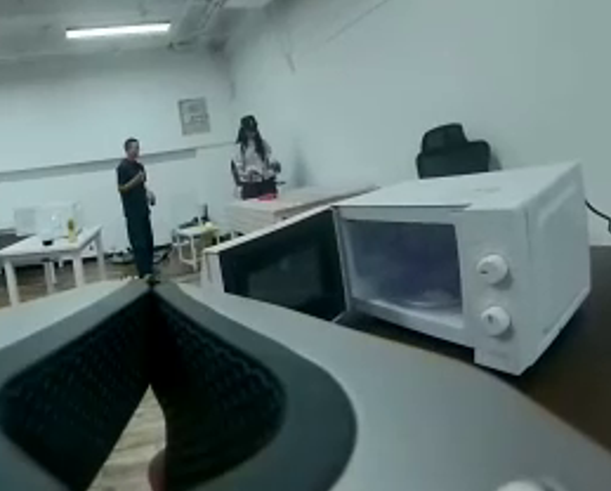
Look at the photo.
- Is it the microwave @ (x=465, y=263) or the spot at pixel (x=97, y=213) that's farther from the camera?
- Looks like the spot at pixel (x=97, y=213).
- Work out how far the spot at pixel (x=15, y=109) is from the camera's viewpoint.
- It's 3.49 m away.
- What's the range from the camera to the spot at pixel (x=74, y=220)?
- Depth: 2.22 m.
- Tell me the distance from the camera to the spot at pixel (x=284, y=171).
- About 4.59 m from the camera.
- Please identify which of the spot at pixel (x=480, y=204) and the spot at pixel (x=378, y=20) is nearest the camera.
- It's the spot at pixel (x=480, y=204).
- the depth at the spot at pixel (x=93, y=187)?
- Around 4.36 m.
